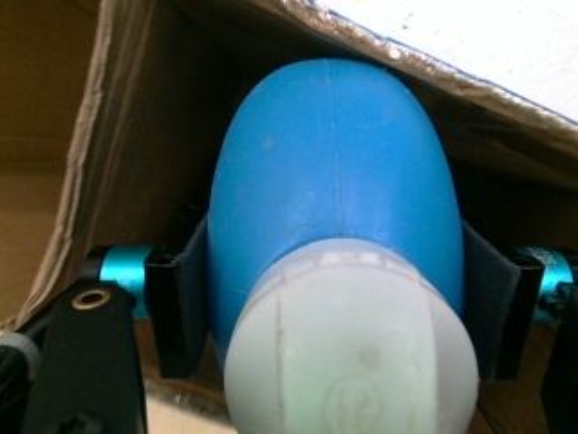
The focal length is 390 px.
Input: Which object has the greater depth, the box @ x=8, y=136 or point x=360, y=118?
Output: The box @ x=8, y=136 is farther.
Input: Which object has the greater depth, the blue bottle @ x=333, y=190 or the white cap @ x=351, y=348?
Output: The blue bottle is farther.
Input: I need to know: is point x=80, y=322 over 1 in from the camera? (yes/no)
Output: yes
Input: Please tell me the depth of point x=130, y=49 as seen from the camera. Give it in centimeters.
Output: Maybe 9.7 cm.
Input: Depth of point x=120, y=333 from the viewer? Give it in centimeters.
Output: Point x=120, y=333 sits about 6.1 cm away.
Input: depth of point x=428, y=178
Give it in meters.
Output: Approximately 0.082 m.
